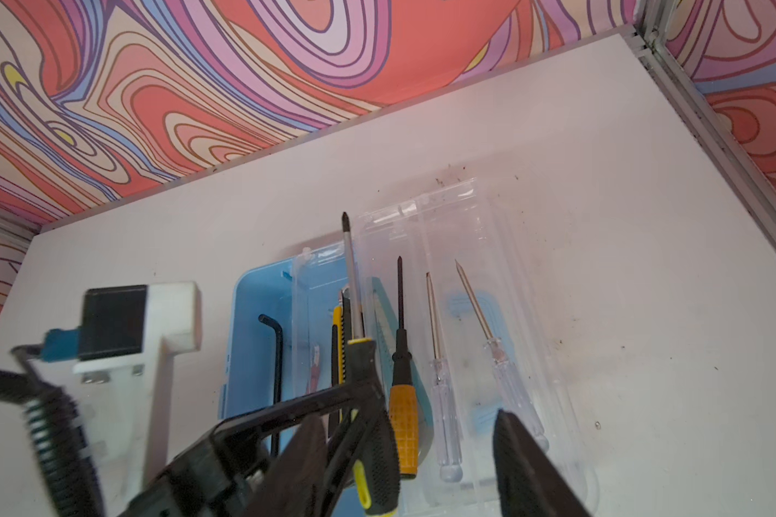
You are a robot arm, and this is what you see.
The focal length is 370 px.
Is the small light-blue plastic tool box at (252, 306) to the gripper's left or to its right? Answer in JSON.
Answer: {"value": "left"}
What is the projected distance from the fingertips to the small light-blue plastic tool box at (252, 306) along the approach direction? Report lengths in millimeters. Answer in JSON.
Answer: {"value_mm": 297}
